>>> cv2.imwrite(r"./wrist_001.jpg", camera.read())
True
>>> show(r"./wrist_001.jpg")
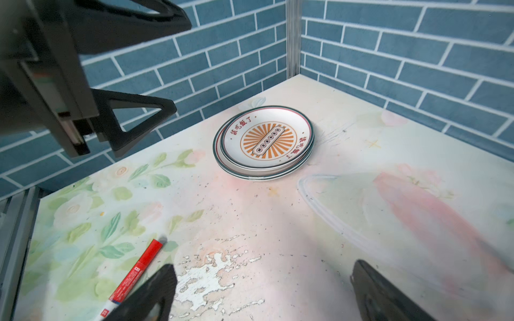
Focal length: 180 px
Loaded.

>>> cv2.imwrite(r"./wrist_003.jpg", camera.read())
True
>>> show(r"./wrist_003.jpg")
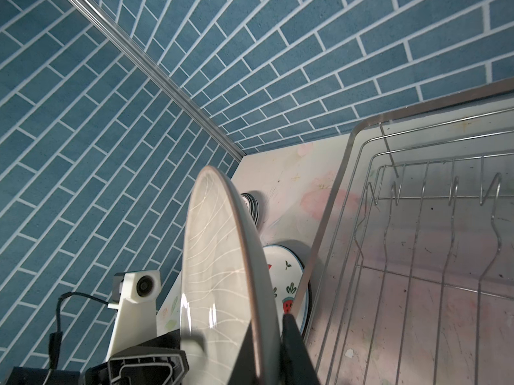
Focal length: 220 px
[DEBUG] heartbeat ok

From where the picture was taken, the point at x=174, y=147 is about 30.0 inches away.
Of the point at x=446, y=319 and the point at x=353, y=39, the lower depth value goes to the point at x=446, y=319.
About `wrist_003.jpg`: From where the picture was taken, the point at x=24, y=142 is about 21.6 inches away.
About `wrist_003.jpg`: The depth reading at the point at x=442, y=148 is 13.4 inches.
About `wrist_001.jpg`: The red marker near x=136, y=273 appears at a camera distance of 9.5 inches.
